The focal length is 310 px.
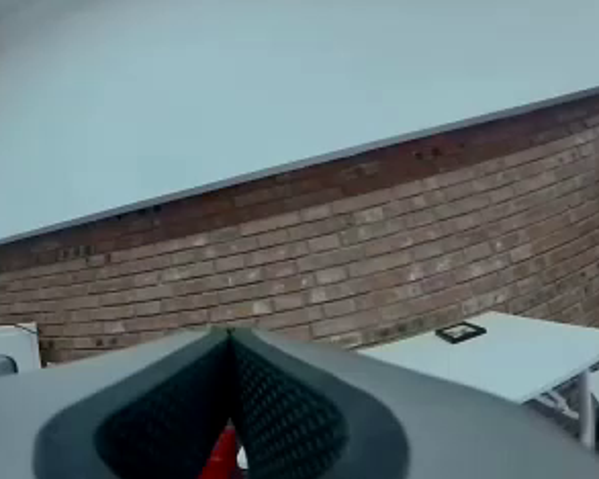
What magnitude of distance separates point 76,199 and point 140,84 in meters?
0.575

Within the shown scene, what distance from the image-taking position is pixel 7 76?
1.166 meters

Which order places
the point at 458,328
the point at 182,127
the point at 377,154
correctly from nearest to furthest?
the point at 458,328 → the point at 182,127 → the point at 377,154

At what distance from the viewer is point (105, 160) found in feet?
3.486

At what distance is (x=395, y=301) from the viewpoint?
109.7 cm

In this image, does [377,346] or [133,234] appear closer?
[377,346]

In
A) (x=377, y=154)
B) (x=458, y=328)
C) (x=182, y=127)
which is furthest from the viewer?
(x=377, y=154)

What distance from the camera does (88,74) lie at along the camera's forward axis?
111.9 cm

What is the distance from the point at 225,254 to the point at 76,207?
2.161 feet

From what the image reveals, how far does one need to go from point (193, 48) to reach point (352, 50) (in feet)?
2.236

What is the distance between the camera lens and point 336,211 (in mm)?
1145

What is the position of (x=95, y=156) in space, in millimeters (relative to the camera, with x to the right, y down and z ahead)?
(-852, -328, 1068)

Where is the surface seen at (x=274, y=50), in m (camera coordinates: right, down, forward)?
(-0.077, -0.753, 1.080)

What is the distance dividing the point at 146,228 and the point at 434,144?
1214mm

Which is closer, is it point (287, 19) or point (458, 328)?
point (458, 328)

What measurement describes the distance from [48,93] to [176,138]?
889mm

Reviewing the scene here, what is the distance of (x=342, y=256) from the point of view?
1126 millimetres

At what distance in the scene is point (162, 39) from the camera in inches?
43.97

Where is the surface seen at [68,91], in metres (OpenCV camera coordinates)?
(-1.125, -0.705, 1.117)

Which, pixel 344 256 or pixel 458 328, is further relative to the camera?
pixel 344 256

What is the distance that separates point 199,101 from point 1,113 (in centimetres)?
130.5

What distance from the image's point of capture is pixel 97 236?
3.847 ft

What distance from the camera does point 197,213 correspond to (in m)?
1.168
